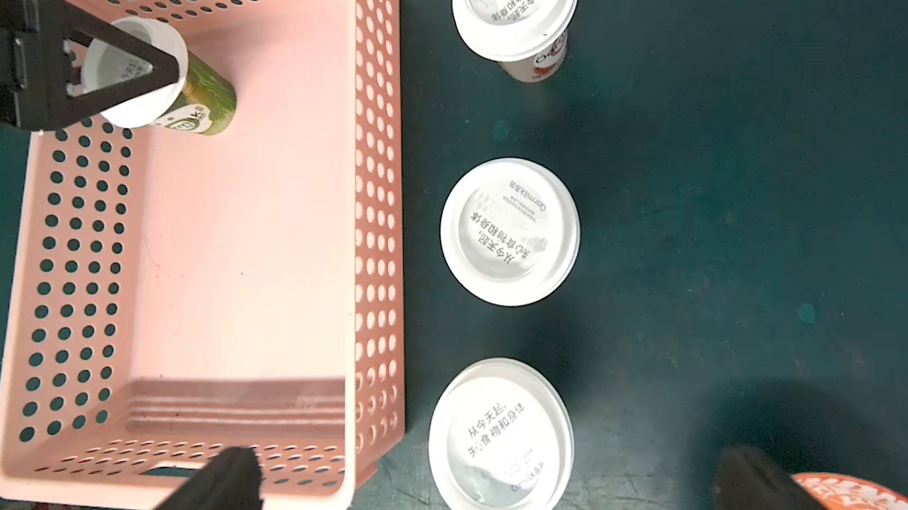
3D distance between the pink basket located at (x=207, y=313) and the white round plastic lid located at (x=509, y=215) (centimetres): 26.6
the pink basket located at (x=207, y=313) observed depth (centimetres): 37.0
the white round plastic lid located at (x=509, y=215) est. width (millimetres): 73
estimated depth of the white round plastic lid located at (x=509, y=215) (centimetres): 25.0
